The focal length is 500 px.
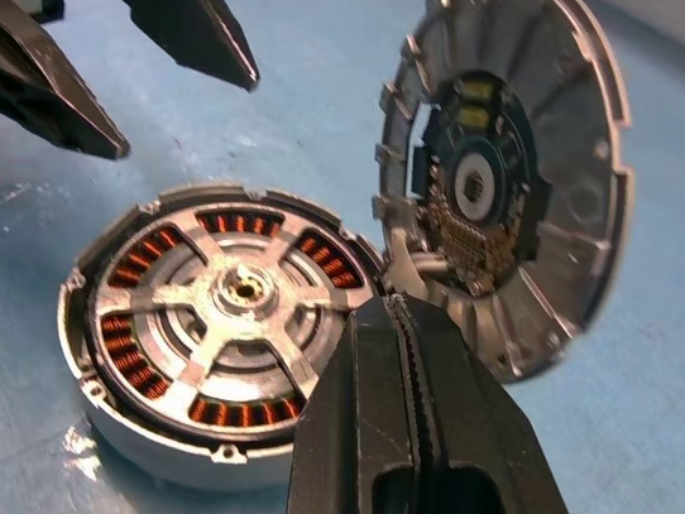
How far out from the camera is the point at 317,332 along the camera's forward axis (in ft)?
0.491

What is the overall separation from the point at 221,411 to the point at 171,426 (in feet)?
0.042

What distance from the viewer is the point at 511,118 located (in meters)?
0.106

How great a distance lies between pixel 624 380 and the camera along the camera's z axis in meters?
0.205

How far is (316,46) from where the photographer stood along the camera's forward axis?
1.194 feet

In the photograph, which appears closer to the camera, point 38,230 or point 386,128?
point 386,128

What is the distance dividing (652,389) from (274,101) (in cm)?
24.4

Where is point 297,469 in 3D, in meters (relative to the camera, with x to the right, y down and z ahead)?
(-0.006, 0.028, 0.064)

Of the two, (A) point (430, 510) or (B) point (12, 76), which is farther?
(B) point (12, 76)

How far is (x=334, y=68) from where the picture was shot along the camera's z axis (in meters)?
0.344

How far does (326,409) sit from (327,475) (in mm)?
10

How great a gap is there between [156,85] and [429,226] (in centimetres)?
21.6

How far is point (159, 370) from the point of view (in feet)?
0.428

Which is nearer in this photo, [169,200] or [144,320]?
[144,320]

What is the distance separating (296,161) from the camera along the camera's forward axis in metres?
0.264

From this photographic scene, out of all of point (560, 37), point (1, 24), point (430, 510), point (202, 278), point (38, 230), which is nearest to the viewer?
point (430, 510)

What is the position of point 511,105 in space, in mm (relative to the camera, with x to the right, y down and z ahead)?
(36, -32, 105)

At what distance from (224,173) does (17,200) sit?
0.090 meters

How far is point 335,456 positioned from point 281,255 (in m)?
0.107

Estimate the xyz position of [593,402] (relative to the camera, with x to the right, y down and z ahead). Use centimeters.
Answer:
(9.8, 5.7, 19.5)

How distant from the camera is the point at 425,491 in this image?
0.061 m

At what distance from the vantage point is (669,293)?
0.824 feet

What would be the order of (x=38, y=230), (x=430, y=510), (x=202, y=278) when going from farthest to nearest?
(x=38, y=230), (x=202, y=278), (x=430, y=510)
